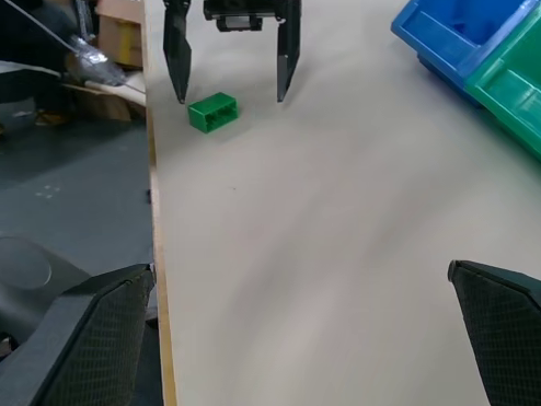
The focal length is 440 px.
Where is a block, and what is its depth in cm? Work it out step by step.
Position in the image: (214, 111)
Endpoints: (189, 122), (237, 102)
Apparent size = √((237 − 189)² + (122 − 102)²) = 52 px
True size ≈ 3.7 cm
Distance = focal length × true size / apparent size = 440 × 3.7 / 52 = 31.3 cm
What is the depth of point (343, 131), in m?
0.30
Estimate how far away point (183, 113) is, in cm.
32.0
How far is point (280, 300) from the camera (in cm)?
20.4
